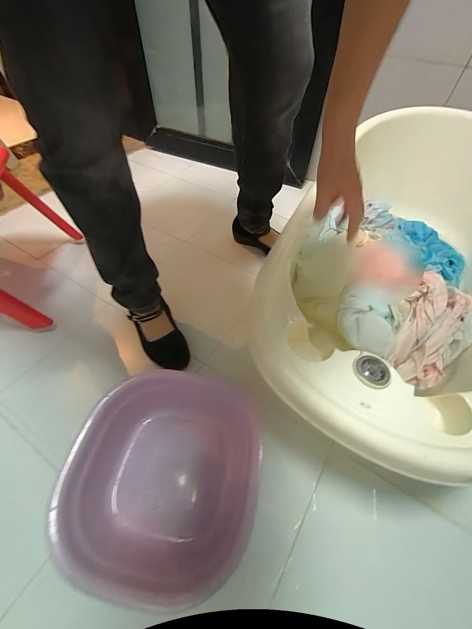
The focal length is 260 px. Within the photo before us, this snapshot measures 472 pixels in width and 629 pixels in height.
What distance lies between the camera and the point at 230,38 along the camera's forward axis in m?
0.397

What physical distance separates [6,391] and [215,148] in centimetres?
105.2

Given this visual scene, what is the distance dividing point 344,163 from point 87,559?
604 millimetres

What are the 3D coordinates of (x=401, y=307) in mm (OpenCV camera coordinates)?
(314, -13, 486)

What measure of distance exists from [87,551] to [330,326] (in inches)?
20.09

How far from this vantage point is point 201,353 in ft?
1.890

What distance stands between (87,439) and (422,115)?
1.149 metres

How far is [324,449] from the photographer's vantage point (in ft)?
1.549

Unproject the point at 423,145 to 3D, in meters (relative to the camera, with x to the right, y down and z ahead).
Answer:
(0.556, -0.500, 0.760)

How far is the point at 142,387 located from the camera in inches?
18.15

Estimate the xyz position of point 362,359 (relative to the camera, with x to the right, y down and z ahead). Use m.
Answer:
(0.176, 0.062, 0.357)

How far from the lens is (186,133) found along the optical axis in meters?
1.035

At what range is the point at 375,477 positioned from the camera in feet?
1.464

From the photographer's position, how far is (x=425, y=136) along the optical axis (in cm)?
75.6

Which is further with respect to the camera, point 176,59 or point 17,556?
point 176,59

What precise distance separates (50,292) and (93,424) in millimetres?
432

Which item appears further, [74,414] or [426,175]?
[426,175]

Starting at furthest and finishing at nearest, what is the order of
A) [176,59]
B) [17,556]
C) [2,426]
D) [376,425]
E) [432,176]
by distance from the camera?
[176,59], [432,176], [2,426], [17,556], [376,425]

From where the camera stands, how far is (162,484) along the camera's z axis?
16.96 inches

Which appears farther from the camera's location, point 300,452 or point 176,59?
point 176,59

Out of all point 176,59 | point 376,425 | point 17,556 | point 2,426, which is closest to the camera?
point 376,425

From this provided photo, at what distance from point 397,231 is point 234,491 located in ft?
2.140

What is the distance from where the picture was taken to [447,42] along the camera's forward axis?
668 millimetres
